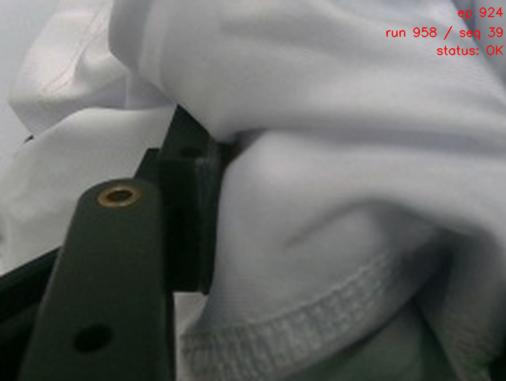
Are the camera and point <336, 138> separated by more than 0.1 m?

no

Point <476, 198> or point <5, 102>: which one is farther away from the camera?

point <5, 102>

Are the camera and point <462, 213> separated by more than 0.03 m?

yes

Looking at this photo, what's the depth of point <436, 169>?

about 0.065 m

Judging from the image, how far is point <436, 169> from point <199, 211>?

about 0.038 m

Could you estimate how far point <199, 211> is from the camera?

about 0.080 m

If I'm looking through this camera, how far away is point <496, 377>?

about 0.075 m

